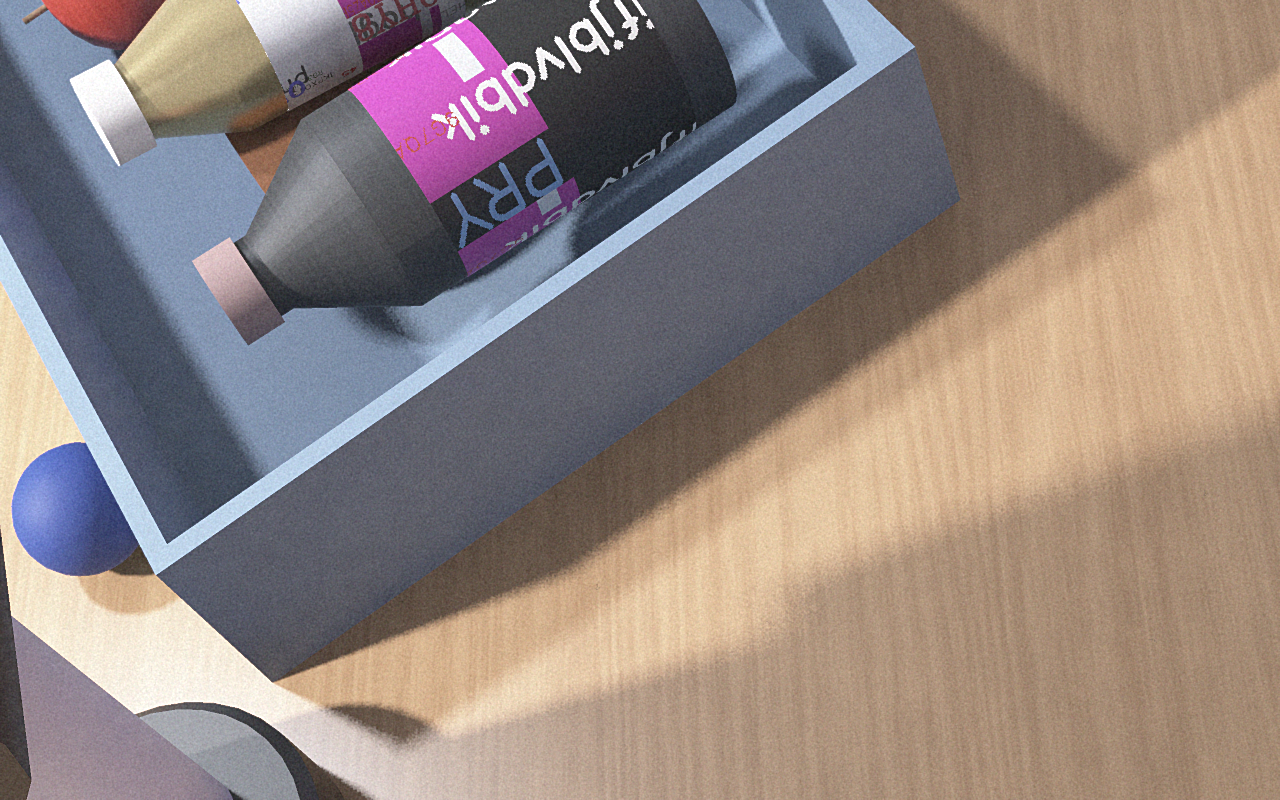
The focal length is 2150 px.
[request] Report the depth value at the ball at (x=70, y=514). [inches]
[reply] 26.2 in
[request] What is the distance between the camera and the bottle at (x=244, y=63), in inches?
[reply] 25.7 in
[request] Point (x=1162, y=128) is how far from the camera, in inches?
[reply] 26.2 in
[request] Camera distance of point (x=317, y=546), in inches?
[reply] 24.6 in
